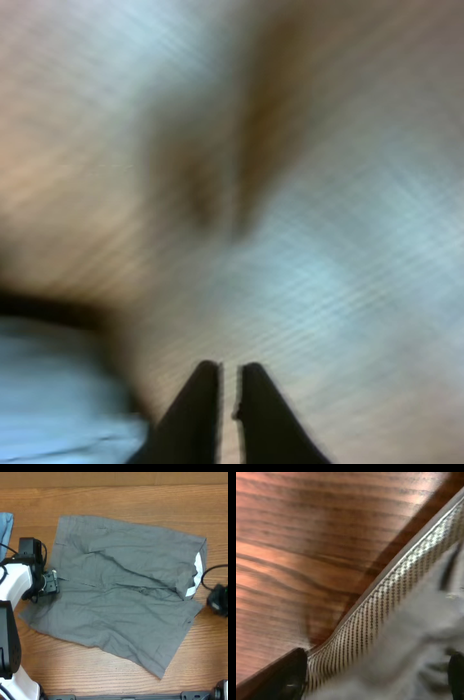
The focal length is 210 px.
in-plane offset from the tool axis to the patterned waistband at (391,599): right 0.6 cm; up 3.3 cm
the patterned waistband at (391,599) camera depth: 8.0 cm
